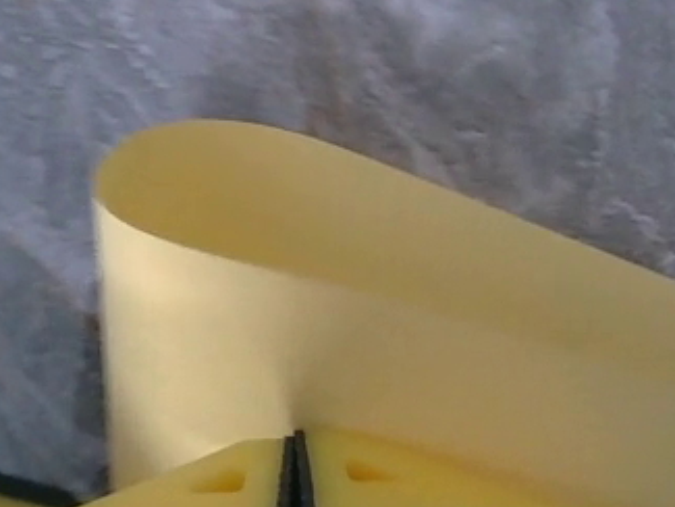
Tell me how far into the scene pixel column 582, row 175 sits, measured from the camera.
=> 9.0 cm
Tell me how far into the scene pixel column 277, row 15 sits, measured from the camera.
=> 10.9 cm
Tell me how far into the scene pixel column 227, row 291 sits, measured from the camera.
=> 9.8 cm
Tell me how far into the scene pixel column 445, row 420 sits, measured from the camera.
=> 9.5 cm
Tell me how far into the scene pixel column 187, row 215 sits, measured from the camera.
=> 10.3 cm
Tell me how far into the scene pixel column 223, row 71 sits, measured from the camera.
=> 11.6 cm
